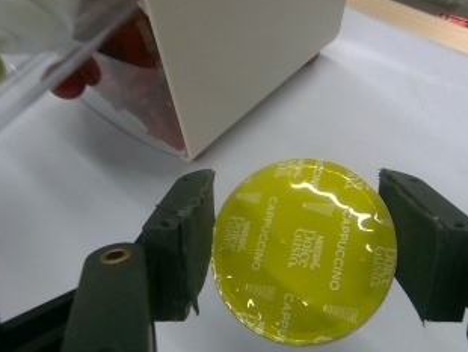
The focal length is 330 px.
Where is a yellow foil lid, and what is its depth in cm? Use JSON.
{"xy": [304, 242], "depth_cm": 8.7}
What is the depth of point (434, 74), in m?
0.254
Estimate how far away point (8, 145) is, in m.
0.209
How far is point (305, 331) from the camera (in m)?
0.080
